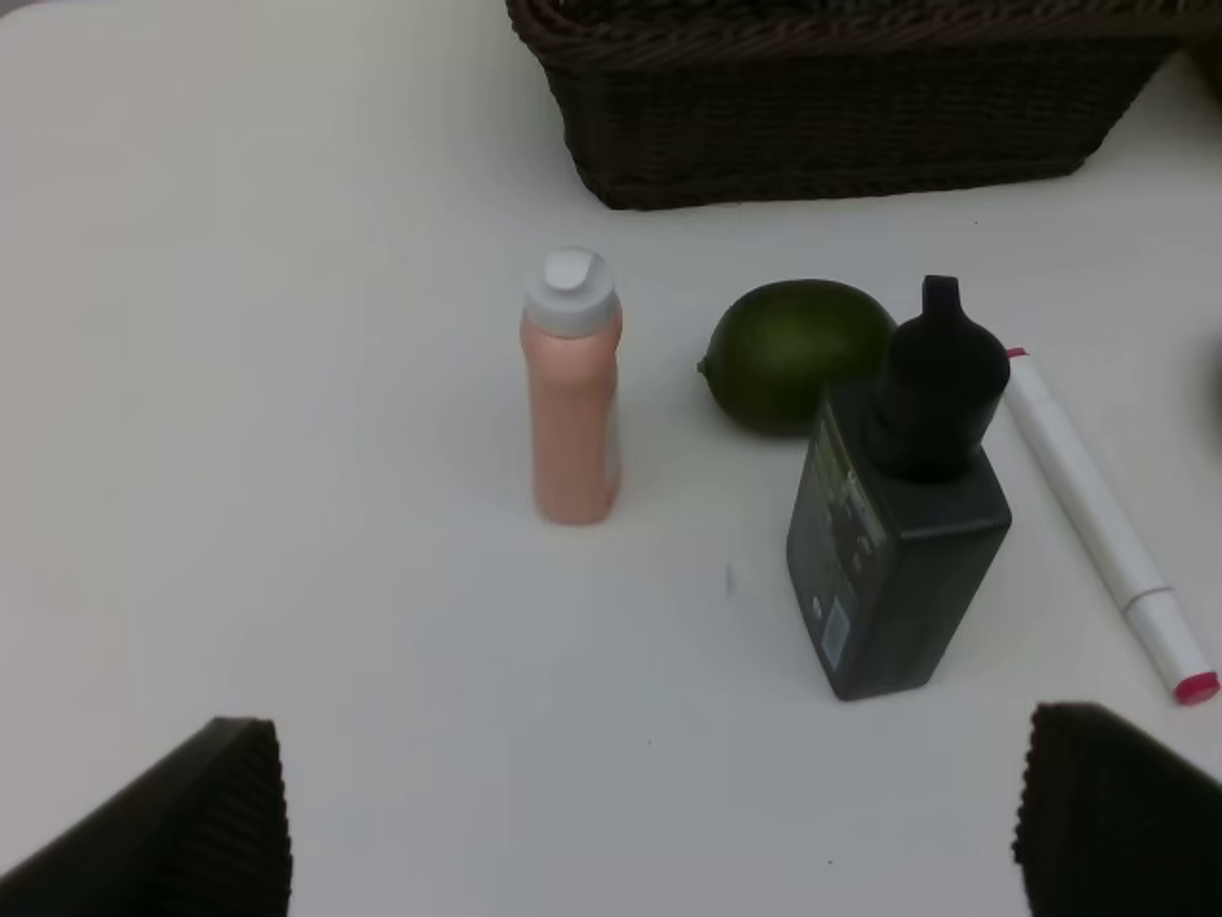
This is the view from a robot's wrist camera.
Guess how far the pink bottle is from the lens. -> 373 mm.
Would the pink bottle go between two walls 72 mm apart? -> Yes.
